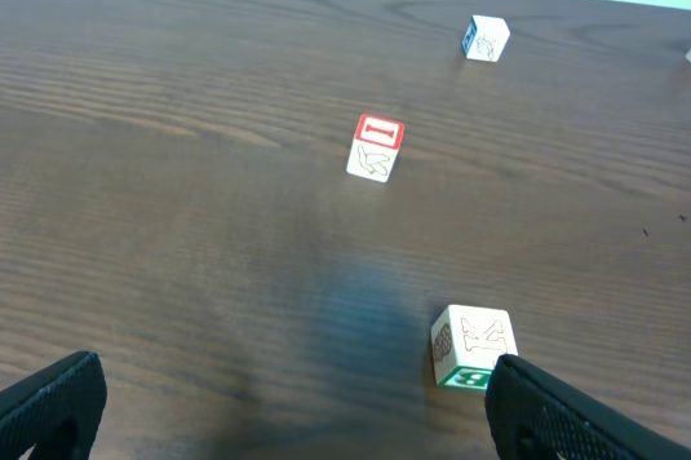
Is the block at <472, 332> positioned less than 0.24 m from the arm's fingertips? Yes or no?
yes

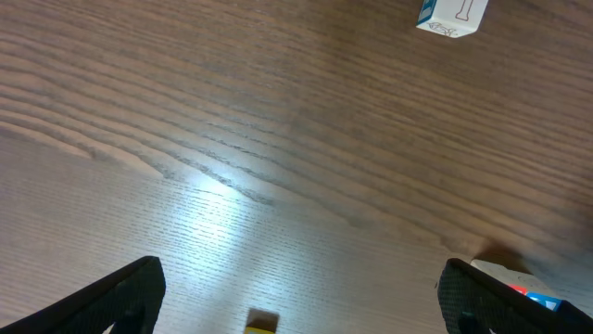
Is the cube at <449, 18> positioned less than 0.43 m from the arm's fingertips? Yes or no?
yes

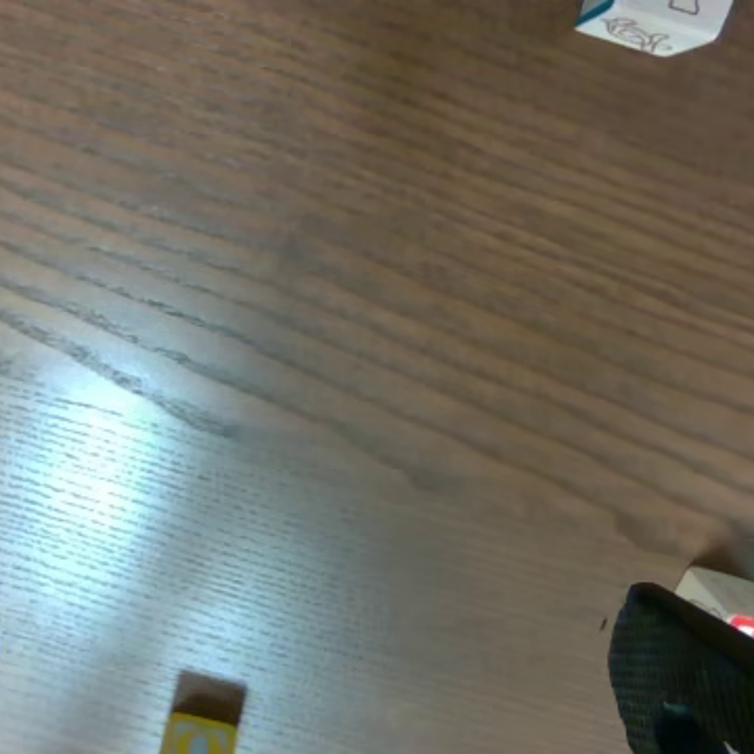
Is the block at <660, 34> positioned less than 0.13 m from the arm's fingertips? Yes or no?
no

